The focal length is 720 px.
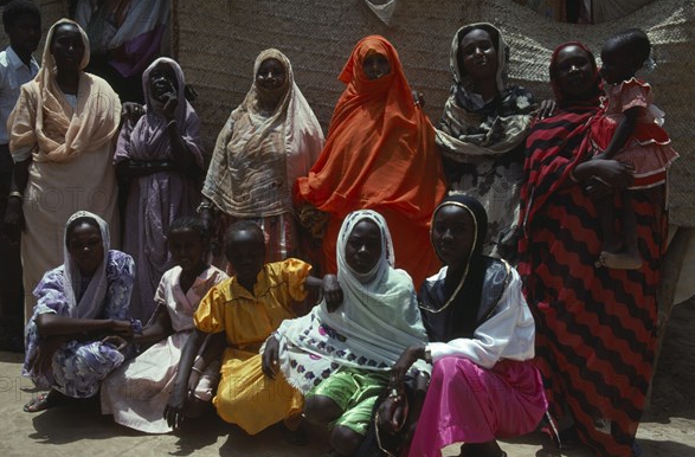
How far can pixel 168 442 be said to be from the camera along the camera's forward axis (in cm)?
350

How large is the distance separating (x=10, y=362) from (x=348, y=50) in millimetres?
2990

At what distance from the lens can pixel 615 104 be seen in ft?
11.4

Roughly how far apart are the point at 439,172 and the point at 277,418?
1.71 meters

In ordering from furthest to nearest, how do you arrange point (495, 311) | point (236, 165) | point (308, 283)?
1. point (236, 165)
2. point (308, 283)
3. point (495, 311)

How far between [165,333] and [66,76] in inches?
73.9

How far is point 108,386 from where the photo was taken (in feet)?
12.1

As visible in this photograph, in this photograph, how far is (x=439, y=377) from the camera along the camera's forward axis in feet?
9.60

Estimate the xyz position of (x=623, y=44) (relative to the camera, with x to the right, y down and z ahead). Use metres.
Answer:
(1.30, -0.87, 3.43)

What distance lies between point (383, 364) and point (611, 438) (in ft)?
3.92

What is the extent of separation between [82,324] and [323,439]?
4.43 feet

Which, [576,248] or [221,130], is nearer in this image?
[576,248]

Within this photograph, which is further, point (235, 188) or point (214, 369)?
point (235, 188)

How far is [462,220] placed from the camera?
3138mm

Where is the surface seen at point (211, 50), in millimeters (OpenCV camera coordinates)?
(-947, -1239, 5033)

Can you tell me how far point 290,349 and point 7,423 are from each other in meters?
1.53

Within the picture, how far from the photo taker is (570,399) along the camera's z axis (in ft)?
11.8

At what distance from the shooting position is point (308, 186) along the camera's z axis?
13.7ft

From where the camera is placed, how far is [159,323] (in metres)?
3.90

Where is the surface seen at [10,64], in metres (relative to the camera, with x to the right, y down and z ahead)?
(-2.29, -1.11, 4.91)

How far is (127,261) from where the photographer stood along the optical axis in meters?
3.98

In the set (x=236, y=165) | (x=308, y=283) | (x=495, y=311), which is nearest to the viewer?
(x=495, y=311)

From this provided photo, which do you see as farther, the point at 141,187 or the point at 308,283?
the point at 141,187
